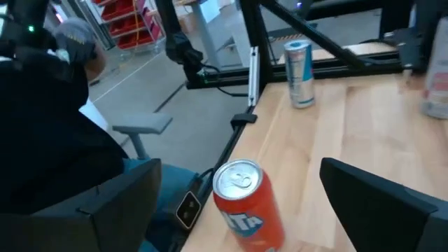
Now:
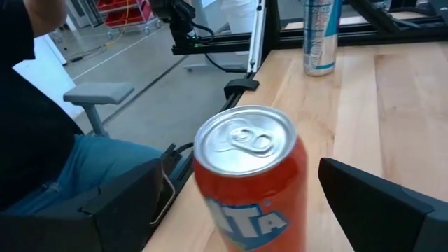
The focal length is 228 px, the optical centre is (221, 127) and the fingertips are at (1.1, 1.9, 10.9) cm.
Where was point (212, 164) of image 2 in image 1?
[222, 194]
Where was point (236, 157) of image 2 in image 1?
[233, 190]
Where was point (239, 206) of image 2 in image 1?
[236, 213]
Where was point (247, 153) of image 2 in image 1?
[239, 188]
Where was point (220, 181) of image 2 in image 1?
[227, 202]
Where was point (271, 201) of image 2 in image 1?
[251, 211]
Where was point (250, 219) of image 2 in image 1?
[242, 220]
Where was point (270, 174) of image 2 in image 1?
[250, 198]
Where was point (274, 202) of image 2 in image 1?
[253, 211]
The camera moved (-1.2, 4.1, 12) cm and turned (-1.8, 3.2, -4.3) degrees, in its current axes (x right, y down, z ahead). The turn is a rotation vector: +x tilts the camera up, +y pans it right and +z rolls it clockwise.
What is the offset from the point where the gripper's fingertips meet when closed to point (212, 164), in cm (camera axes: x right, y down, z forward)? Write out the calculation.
In image 1: (222, 194)
Lens distortion: small
Without the rotation = (222, 194) rotated by (1.8, -3.2, 4.3) degrees = (205, 186)
Parallax in y = 186 - 164 = 22 px
Pixels from centre = 186 - 127 = 59 px
Depth = (focal length × move down - pixels from centre × move ahead) / parallax = (228 × 4.1 - 59 × 12) / 22 = (934.8 - 708) / 22 = 226.8 / 22 = 10.3 cm
Right of the camera = (x - centre x) × depth / focal length = (212 - 221) × 10.3 / 228 = -0.4 cm
Down from the camera = (y - centre y) × depth / focal length = (164 - 127) × 10.3 / 228 = 1.7 cm
From the fingertips = (right, down, depth) - fingertips = (-0.4, 1.7, 10.3) - (1.1, 1.9, 10.9) = (-1.5, -0.2, -0.6) cm
Between the fingers? yes
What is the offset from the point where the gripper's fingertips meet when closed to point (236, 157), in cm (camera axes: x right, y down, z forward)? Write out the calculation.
In image 1: (233, 190)
Lens distortion: small, but there's too little parallax to triangulate reliably
Depth by eye ≈ 11.0 cm
Right of the camera = (x - centre x) × depth / focal length = (236 - 221) × 11.0 / 228 = 0.7 cm
Down from the camera = (y - centre y) × depth / focal length = (157 - 127) × 11.0 / 228 = 1.4 cm
From the fingertips = (right, down, depth) - fingertips = (0.7, 1.4, 11.0) - (1.1, 1.9, 10.9) = (-0.4, -0.5, 0.1) cm
Between the fingers? yes
